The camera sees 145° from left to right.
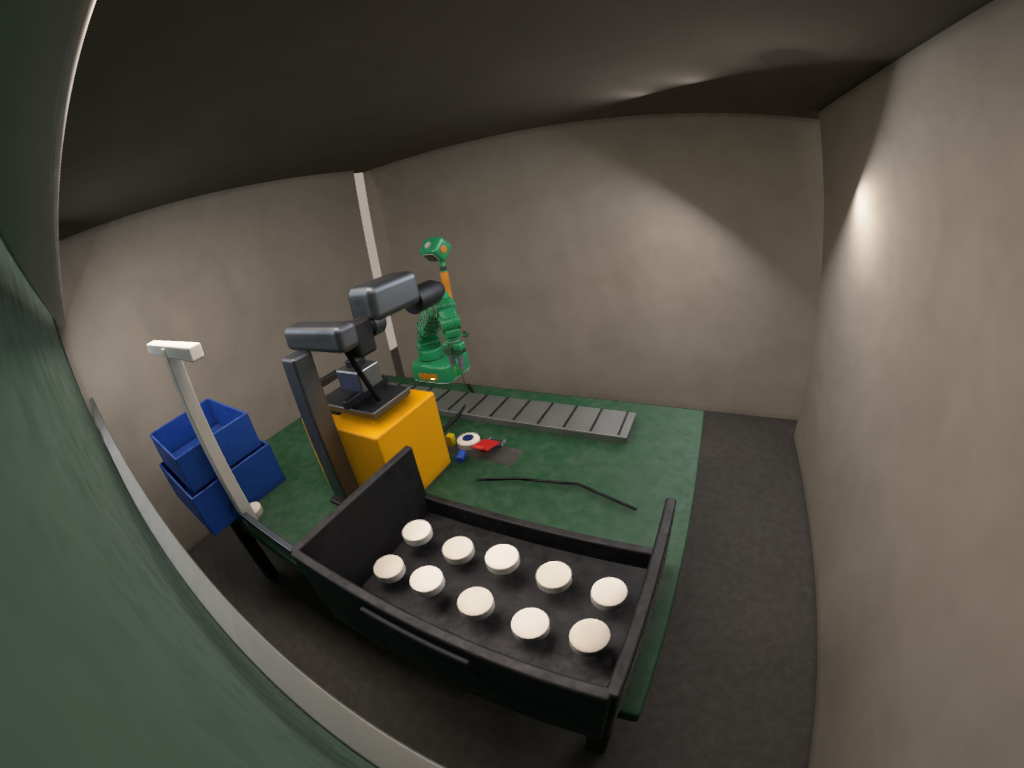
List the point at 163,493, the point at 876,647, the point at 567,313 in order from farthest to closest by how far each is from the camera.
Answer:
1. the point at 567,313
2. the point at 163,493
3. the point at 876,647

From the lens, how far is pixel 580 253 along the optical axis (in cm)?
308.8

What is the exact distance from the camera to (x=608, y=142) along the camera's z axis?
8.436 feet

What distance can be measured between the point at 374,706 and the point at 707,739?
1420mm

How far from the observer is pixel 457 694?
1391mm

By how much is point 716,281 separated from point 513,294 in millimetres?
1735

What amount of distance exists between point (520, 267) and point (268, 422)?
2.52 metres

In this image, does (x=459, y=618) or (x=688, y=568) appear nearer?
(x=459, y=618)

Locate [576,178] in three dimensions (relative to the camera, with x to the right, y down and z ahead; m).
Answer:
(0.498, -1.586, 2.813)

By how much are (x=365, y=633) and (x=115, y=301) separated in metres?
2.57

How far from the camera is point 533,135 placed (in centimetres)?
278.1

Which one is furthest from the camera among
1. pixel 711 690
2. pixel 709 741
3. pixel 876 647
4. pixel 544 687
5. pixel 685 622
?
pixel 685 622

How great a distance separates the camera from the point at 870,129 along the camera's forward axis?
99.9 cm

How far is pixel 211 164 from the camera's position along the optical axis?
1.51m

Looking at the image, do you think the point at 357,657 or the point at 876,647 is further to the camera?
the point at 357,657

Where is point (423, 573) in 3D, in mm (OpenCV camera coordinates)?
(-251, 538, 1042)

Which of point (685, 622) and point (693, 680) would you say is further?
point (685, 622)

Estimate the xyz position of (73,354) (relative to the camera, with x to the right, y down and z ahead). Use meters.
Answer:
(-2.713, -0.183, 1.422)

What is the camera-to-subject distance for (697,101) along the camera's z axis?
1.86 m

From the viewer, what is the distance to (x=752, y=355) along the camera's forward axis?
2.79 m

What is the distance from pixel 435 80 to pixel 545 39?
54.2 centimetres

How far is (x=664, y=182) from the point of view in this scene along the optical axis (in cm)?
253.7

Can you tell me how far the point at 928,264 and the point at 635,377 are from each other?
8.609 feet
